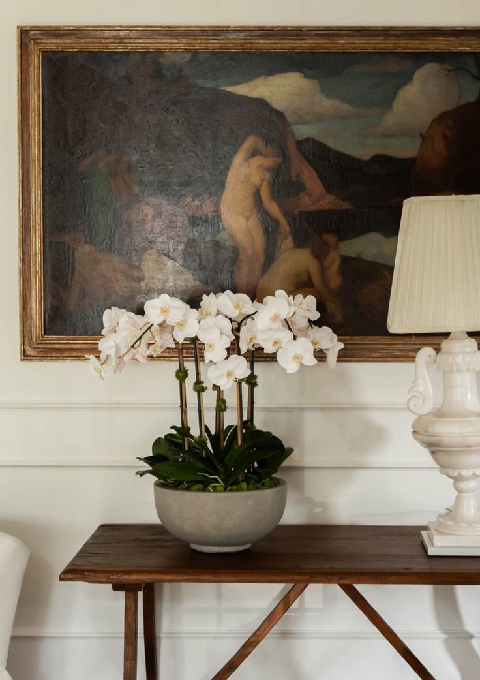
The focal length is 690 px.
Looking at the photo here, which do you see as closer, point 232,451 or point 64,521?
point 232,451

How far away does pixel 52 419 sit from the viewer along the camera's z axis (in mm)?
2297

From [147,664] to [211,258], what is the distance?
1320mm

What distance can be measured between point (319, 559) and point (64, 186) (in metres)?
1.41

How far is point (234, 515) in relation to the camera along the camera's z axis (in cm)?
182

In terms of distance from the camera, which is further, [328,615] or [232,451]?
[328,615]

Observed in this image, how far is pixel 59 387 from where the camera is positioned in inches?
90.3

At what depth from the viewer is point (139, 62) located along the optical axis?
89.5 inches

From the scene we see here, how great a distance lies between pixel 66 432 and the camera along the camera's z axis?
2299mm

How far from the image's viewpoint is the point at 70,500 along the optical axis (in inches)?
90.8

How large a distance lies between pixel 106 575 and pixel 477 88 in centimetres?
188

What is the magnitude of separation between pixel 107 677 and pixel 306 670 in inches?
26.2

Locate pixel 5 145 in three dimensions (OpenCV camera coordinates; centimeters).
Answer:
(-78, -65, 229)

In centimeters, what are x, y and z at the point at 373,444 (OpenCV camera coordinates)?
(44, 35, 229)

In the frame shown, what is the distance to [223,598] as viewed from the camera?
2.31 metres

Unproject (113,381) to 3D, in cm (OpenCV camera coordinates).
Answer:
(-42, 14, 230)

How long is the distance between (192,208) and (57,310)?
0.55 m

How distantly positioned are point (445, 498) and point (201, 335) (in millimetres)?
1068

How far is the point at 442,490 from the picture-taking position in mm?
2289

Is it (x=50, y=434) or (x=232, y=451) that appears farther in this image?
(x=50, y=434)

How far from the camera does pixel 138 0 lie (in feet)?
7.48
